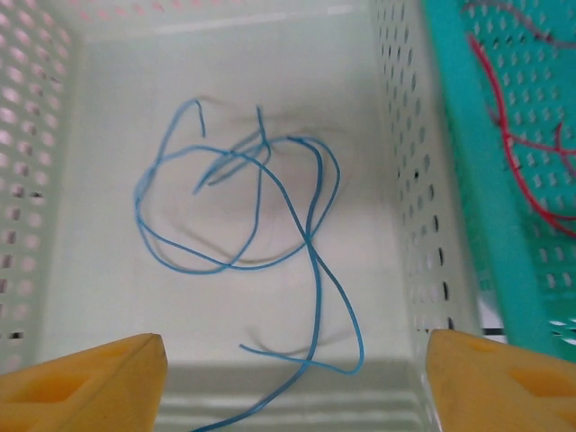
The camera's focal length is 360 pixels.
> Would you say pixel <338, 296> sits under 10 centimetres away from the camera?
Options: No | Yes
No
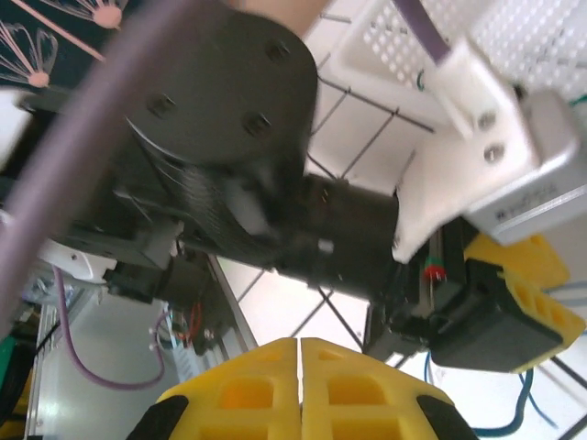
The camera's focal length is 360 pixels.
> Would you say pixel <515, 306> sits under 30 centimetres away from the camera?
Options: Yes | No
Yes
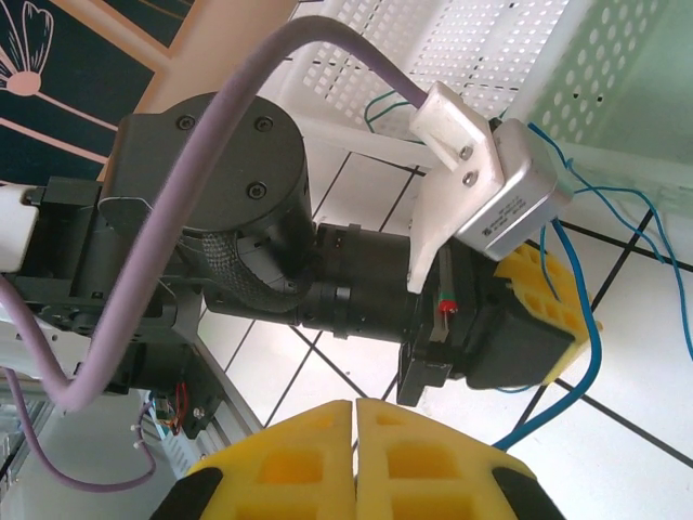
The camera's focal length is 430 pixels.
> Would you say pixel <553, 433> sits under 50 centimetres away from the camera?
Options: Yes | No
Yes
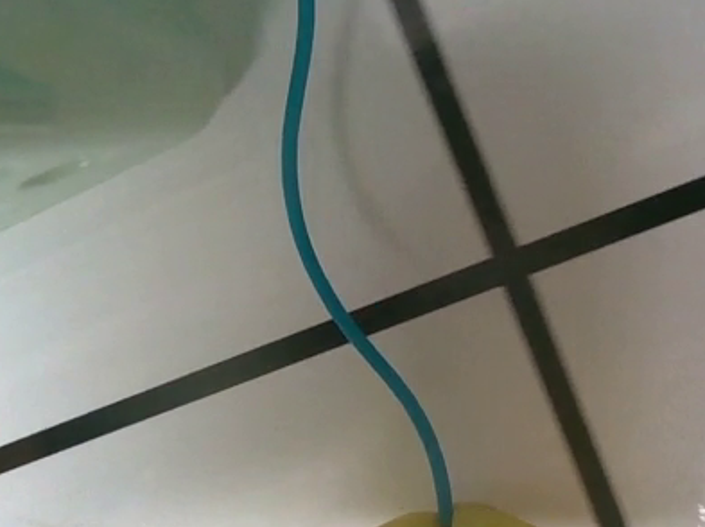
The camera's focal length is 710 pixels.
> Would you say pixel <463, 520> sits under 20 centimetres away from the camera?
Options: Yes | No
Yes
